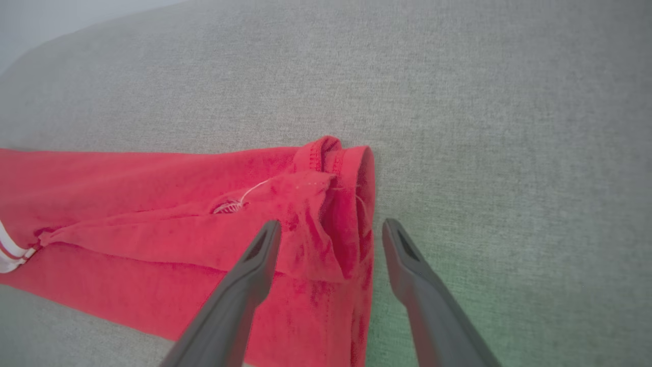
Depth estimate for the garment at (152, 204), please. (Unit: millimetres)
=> 164mm
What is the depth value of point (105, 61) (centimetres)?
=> 29.4cm
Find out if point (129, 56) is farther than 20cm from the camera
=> Yes
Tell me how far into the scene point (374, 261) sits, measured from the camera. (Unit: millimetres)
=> 133mm
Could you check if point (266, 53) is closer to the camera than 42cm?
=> Yes
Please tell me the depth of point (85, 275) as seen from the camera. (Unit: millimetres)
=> 175mm
